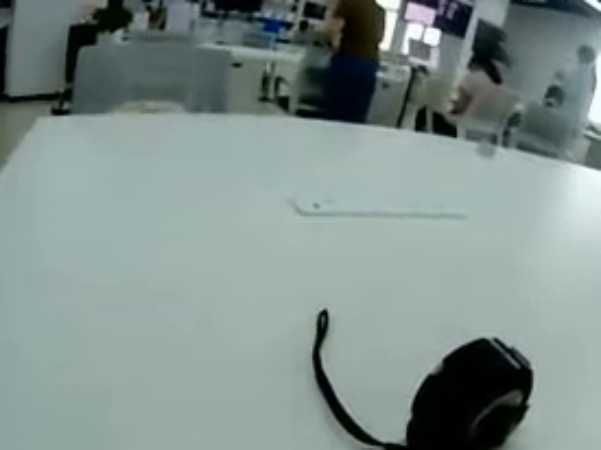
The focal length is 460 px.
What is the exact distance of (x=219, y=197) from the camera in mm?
660

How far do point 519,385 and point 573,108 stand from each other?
4.998 metres

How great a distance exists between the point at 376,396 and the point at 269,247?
0.812ft

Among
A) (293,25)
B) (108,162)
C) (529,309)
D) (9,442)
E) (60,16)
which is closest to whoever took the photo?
(9,442)

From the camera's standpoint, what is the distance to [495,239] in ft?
2.297

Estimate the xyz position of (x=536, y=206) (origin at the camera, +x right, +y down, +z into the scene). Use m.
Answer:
(0.520, -0.054, 0.940)

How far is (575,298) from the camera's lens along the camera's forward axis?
0.557 meters

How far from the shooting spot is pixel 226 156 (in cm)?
84.5

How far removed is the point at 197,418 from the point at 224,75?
3.702ft

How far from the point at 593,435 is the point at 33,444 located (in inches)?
17.47

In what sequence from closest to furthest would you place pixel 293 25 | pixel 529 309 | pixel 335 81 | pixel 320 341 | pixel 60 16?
pixel 320 341 < pixel 529 309 < pixel 335 81 < pixel 60 16 < pixel 293 25

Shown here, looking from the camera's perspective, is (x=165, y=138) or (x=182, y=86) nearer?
(x=165, y=138)

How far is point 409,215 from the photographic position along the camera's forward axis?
722mm

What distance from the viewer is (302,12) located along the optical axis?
594.7cm

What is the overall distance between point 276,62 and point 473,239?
301.0 cm

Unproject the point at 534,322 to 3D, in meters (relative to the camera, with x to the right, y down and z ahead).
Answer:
(0.269, 0.108, 0.478)

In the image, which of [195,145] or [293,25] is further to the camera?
[293,25]

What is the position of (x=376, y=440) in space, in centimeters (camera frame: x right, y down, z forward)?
(4.9, 14.6, 28.9)

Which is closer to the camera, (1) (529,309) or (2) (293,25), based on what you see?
(1) (529,309)

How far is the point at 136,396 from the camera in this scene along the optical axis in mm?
306

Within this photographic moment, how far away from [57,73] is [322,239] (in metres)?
5.744

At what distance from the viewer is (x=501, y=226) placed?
767 millimetres

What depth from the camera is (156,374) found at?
32.9cm
